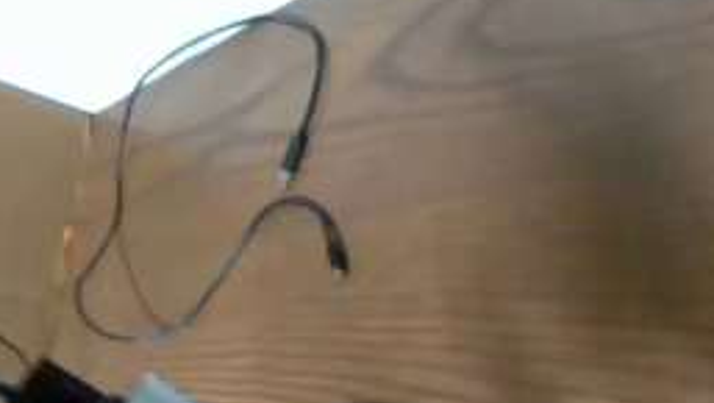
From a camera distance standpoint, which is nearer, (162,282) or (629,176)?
(629,176)

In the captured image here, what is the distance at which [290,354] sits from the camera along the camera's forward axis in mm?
629

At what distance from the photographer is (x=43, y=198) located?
1.001 meters

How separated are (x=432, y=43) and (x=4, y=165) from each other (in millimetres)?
577

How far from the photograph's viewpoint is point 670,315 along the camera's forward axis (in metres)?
0.409

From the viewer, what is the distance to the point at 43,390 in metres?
0.284

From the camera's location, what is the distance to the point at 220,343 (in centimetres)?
70.7

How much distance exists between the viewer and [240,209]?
0.739m

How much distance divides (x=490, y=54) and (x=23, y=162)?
0.628m

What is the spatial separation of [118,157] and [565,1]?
1.925 feet

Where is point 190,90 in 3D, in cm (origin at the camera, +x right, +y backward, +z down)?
(-15.8, -86.9, -10.4)

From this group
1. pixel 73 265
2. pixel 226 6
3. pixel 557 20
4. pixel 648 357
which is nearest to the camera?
pixel 648 357

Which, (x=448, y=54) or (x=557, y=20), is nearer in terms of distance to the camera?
(x=557, y=20)

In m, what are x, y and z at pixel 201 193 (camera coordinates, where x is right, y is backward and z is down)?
(-0.136, -0.799, -0.006)

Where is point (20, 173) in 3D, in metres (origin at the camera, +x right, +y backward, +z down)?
(-0.366, -0.990, -0.029)

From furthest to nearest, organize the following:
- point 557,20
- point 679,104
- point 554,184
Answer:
point 557,20 > point 554,184 > point 679,104

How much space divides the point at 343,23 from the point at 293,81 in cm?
6.5

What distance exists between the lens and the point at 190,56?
0.888 meters

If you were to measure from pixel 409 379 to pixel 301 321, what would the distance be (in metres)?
0.126

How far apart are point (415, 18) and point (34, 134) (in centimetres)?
55.2

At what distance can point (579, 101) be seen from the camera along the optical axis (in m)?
0.489

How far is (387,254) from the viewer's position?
577 mm

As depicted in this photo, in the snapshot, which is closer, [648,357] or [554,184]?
[648,357]
